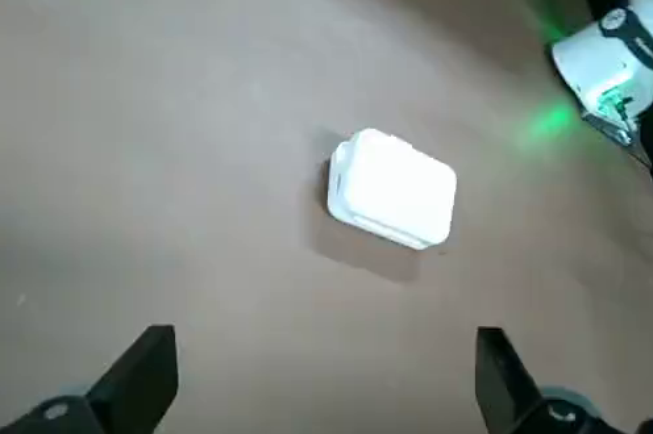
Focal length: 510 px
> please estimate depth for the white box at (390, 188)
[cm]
41.7 cm
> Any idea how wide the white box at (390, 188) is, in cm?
11.3 cm
